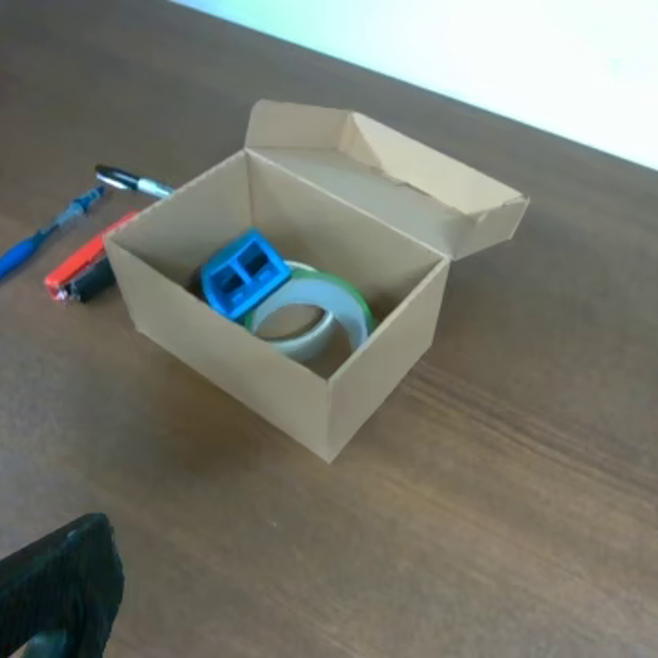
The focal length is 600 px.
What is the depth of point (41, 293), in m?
0.481
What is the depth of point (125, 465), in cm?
39.9
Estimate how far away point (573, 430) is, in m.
0.454
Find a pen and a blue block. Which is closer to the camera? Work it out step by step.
Pen: at (21, 253), depth ≈ 49.4 cm
Blue block: at (244, 271), depth ≈ 40.0 cm
Depths: 40.0 < 49.4
Answer: blue block
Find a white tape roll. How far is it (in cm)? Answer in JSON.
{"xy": [313, 289], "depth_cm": 42.0}
